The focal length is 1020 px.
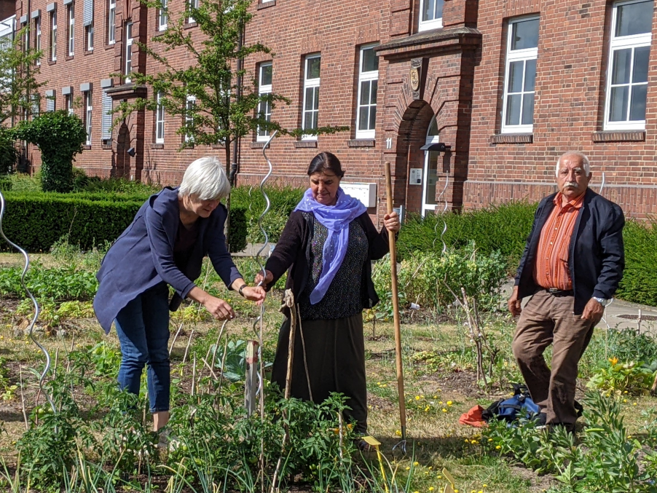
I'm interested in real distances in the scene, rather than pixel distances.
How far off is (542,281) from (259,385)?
209cm

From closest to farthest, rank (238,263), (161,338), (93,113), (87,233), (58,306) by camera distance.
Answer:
1. (161,338)
2. (58,306)
3. (238,263)
4. (87,233)
5. (93,113)

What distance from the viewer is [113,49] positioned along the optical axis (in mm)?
33387

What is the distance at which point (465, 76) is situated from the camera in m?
17.3

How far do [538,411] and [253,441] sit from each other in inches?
86.7

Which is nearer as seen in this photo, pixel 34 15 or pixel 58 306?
pixel 58 306

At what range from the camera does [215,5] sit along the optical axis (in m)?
17.7

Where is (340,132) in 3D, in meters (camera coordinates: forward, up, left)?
(20.64, 2.26, -0.23)

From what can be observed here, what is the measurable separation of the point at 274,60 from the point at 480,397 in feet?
55.7

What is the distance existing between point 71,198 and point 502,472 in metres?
13.3

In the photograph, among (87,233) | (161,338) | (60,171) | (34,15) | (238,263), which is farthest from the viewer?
(34,15)

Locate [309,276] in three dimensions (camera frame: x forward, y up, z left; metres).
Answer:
(5.58, -0.16, 0.10)

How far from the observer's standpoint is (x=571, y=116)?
15.1 metres

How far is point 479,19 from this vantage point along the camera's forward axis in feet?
56.4

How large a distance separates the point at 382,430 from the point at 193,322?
3818 millimetres

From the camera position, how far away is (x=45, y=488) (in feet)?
15.1

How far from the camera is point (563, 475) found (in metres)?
5.09

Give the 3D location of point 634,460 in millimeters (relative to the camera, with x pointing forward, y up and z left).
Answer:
(4806, -996, -1415)

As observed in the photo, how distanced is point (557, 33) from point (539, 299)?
9973 mm

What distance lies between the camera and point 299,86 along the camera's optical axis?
2238cm

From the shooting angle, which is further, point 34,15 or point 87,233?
point 34,15

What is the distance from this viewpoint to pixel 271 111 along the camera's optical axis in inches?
913

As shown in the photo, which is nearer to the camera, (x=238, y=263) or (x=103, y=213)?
(x=238, y=263)
